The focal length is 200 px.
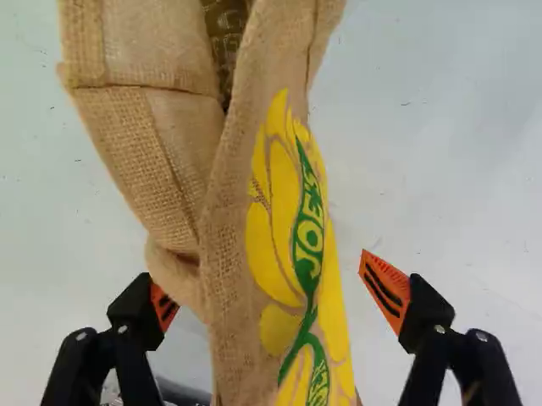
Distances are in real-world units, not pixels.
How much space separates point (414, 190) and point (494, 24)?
0.914 feet

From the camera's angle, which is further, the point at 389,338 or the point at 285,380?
the point at 389,338

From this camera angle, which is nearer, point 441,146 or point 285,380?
point 285,380

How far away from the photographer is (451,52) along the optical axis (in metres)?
0.299

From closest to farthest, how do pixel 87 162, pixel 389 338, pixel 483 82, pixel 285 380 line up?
1. pixel 285 380
2. pixel 483 82
3. pixel 87 162
4. pixel 389 338

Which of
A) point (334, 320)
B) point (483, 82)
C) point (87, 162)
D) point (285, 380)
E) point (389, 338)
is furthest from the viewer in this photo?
point (389, 338)

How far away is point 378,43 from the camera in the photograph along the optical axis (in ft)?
0.986

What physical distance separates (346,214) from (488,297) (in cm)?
34.1

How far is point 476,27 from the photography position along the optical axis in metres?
0.290

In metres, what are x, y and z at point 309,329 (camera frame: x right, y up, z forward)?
(0.024, -0.090, 0.155)

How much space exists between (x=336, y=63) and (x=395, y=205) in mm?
251

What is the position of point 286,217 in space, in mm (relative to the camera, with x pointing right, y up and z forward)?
(5, -4, 134)

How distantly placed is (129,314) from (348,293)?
1.243 feet

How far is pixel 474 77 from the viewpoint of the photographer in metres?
0.306

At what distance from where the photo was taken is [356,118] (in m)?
0.326

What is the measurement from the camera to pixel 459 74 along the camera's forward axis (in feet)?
1.004

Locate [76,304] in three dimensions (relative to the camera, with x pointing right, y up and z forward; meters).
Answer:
(-0.430, -0.197, 0.419)

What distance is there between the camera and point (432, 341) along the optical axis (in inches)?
3.81

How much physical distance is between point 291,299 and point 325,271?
0.068 meters

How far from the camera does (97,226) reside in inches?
14.92

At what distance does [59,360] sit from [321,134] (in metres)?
0.358

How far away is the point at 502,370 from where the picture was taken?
8.3 cm
